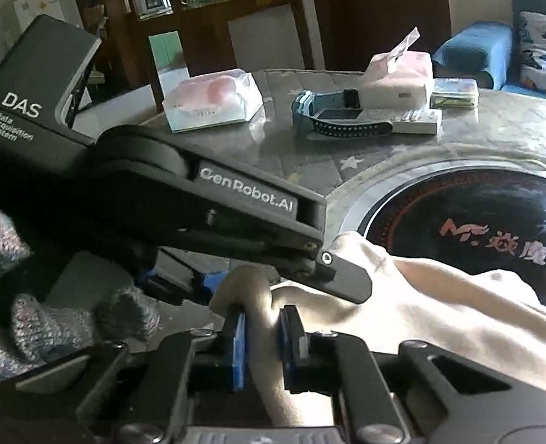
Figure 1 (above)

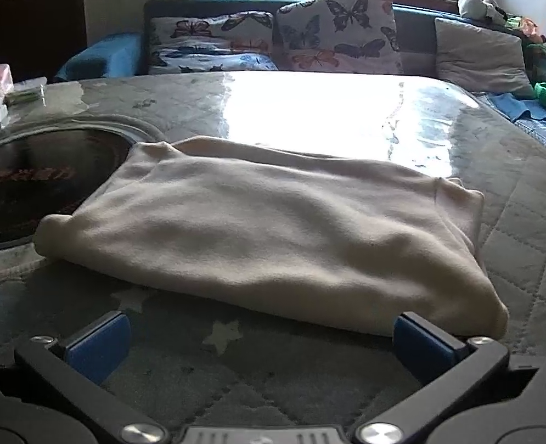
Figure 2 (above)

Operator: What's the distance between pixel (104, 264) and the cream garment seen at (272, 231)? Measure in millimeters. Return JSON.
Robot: {"result_mm": 101}
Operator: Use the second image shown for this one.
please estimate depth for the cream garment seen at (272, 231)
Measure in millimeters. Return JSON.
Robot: {"result_mm": 243}
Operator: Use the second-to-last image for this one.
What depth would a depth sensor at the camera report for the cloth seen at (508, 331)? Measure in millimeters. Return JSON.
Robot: {"result_mm": 183}
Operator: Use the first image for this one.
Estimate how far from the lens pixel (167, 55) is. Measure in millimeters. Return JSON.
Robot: {"result_mm": 3149}
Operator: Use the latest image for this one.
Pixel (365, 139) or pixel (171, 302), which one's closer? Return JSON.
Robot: {"result": "pixel (171, 302)"}
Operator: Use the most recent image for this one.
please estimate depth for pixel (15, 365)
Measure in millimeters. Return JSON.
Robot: {"result_mm": 73}
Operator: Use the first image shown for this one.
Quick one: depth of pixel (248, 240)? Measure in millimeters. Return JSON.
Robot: {"result_mm": 146}
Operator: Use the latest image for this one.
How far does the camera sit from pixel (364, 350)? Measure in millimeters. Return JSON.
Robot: {"result_mm": 195}
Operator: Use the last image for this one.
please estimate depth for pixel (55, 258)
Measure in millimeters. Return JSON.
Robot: {"result_mm": 243}
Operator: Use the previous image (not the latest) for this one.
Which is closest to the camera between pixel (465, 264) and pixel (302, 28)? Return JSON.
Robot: {"result": "pixel (465, 264)"}
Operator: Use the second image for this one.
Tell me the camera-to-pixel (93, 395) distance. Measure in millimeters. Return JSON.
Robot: {"result_mm": 65}
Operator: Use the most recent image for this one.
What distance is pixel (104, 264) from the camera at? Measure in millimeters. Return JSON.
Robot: {"result_mm": 221}
